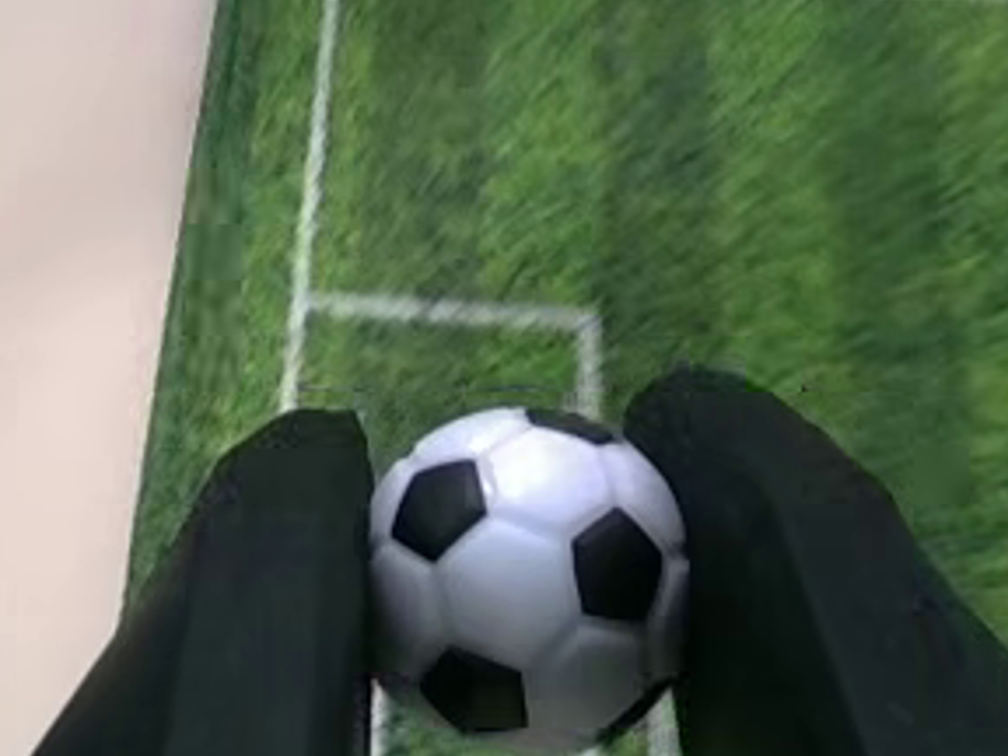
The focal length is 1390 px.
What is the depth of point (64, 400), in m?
0.140
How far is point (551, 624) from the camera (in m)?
0.079
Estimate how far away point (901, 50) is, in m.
0.159
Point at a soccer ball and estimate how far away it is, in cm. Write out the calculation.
Position in the image: (526, 575)
Endpoints: (528, 411), (528, 754)
Size in the image = 754 - 411 = 343 px
Actual size ≈ 2.1 cm
Depth = focal length · actual size / size in the image = 1390 · 2.1 / 343 = 8.5 cm
